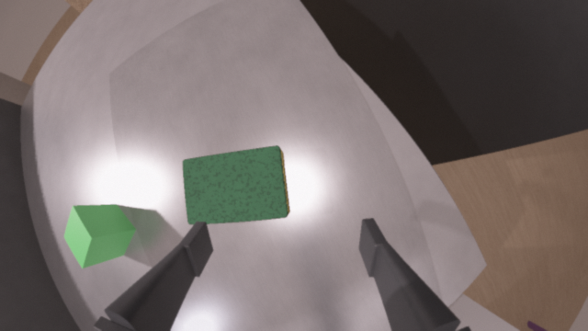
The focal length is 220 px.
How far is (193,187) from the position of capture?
0.197 meters

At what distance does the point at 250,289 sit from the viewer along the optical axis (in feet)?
0.712

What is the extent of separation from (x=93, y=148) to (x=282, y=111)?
0.311 metres

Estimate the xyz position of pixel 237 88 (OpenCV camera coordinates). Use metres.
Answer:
(-0.065, -0.089, 0.240)

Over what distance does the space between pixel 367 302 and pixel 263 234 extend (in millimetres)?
142

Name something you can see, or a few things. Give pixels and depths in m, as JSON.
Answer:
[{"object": "sponge", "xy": [236, 187], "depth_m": 0.195}, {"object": "block", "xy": [97, 233], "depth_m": 0.169}]

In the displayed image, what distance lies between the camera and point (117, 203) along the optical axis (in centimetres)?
23.9

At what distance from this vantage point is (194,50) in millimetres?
251

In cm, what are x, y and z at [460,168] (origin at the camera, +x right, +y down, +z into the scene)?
(97.3, 1.9, 103.8)

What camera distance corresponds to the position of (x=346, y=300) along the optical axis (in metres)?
0.210

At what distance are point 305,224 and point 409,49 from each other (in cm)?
55.9

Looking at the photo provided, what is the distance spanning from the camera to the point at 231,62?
0.802 feet

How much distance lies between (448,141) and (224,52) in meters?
0.692

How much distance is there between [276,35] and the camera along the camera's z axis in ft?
0.804

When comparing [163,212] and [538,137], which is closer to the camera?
[163,212]

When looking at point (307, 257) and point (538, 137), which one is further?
point (538, 137)

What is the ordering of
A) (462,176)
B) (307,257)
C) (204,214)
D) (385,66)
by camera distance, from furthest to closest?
(462,176) > (385,66) > (307,257) > (204,214)

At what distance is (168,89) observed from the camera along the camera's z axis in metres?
0.247
